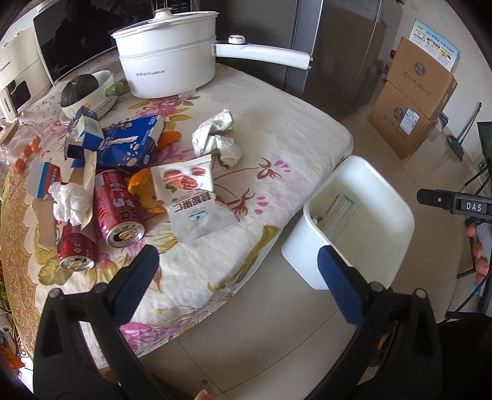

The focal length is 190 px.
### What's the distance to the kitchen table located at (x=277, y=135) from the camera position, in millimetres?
292 mm.

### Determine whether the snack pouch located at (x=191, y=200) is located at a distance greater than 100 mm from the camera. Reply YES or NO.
YES.

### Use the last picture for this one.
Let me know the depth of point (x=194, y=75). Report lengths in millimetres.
324 mm.

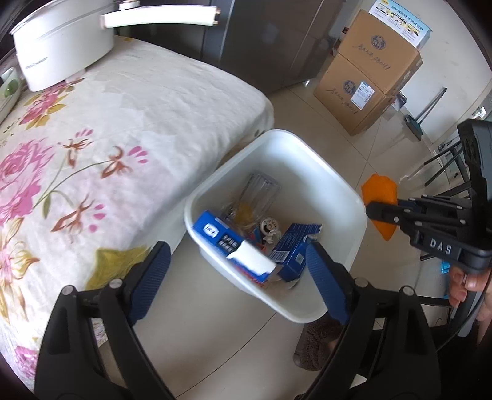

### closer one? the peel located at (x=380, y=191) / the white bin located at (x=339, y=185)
The peel.

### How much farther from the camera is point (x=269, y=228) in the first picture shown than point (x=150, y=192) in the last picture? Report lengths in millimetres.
65 mm.

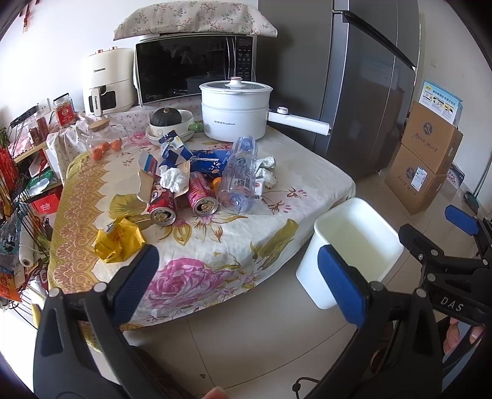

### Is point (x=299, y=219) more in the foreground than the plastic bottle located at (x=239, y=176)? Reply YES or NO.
NO.

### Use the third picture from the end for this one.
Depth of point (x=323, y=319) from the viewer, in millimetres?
402 mm.

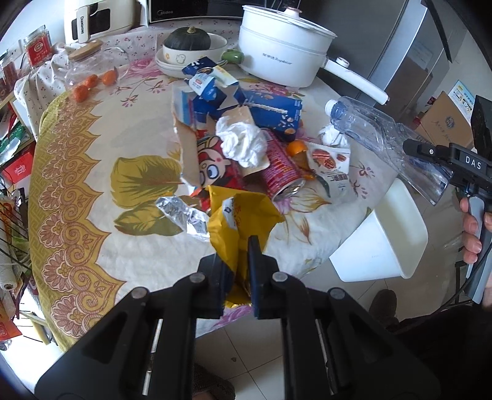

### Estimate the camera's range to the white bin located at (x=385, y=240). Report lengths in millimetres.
302 mm.

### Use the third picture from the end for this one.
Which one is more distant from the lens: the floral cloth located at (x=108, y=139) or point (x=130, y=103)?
Point (x=130, y=103).

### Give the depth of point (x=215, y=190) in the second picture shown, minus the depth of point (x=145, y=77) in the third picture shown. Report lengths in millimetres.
-268 mm.

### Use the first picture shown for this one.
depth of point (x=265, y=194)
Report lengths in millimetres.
233 mm.

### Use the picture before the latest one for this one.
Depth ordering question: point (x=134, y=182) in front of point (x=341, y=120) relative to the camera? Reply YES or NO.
YES.

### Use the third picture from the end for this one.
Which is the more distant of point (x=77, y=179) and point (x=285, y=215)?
Point (x=285, y=215).

